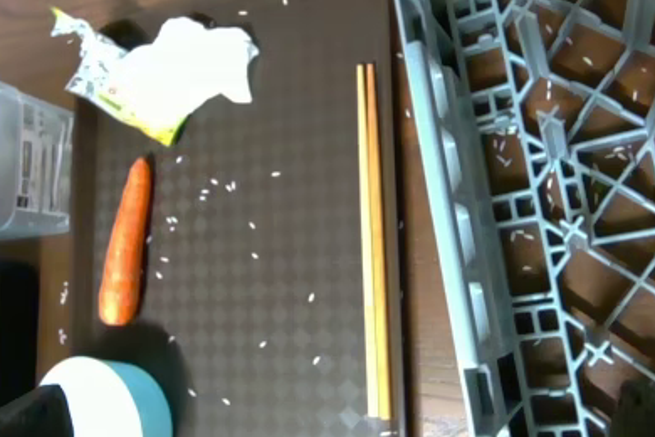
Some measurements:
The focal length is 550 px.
If I poke the light-blue cup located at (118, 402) on its left side, will it slide toward the centre of the photo?
Answer: yes
Shifting the gripper to the camera's right: is that moving closer to the light-blue cup?
Answer: no
